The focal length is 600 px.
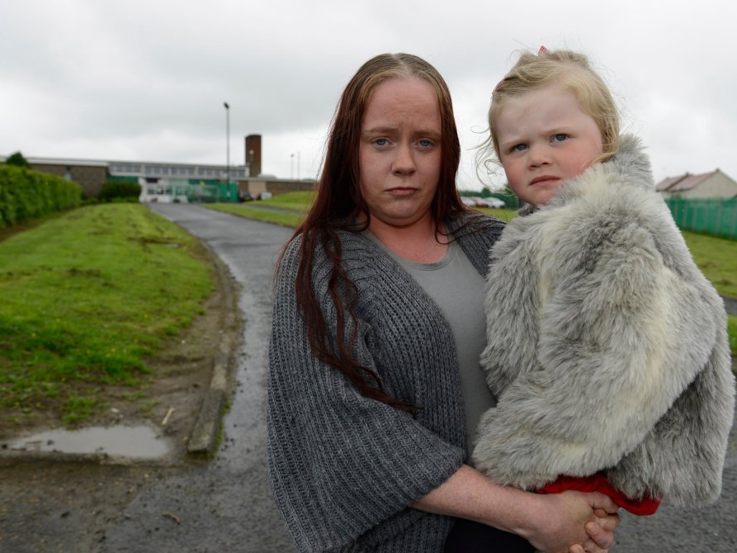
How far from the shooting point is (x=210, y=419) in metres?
4.99

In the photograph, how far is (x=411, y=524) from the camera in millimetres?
1585

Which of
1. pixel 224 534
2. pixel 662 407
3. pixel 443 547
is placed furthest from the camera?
pixel 224 534

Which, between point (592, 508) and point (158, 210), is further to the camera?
point (158, 210)

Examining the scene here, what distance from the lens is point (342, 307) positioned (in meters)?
1.53

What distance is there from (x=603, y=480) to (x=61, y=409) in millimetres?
4783

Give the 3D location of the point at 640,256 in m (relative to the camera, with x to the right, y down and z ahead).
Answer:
(0.62, -0.05, 1.34)

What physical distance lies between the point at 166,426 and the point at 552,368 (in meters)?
4.23

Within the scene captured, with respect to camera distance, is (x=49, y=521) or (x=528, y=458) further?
(x=49, y=521)

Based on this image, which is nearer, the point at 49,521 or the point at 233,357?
the point at 49,521

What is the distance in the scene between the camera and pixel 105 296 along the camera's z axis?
9.05m

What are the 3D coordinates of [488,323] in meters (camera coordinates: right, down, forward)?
(0.33, 0.13, 1.65)

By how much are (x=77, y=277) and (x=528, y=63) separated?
33.0 ft

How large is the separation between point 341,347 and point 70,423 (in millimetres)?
4183

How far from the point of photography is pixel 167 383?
5912 mm

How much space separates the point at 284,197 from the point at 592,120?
5648 cm

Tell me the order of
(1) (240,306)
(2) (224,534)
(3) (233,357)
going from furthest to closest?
(1) (240,306) > (3) (233,357) > (2) (224,534)

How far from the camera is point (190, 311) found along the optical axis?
29.0ft

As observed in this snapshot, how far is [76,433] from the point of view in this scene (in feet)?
15.3

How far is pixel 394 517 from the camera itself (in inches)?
61.3

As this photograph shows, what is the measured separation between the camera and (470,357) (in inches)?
67.3

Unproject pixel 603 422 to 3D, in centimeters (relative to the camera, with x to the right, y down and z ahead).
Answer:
(52, 32, 132)

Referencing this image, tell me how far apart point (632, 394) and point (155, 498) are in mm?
3438
